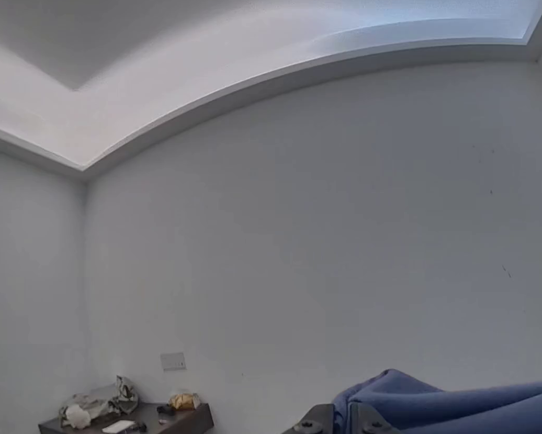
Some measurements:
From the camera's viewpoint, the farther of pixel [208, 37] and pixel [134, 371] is pixel [208, 37].
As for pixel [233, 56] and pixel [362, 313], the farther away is pixel [233, 56].
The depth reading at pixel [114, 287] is 180 cm.
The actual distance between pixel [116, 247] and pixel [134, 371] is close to 80 cm.
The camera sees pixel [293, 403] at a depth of 123 cm.
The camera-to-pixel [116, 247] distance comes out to 186 cm.
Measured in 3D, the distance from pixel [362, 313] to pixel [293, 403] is 56 cm.
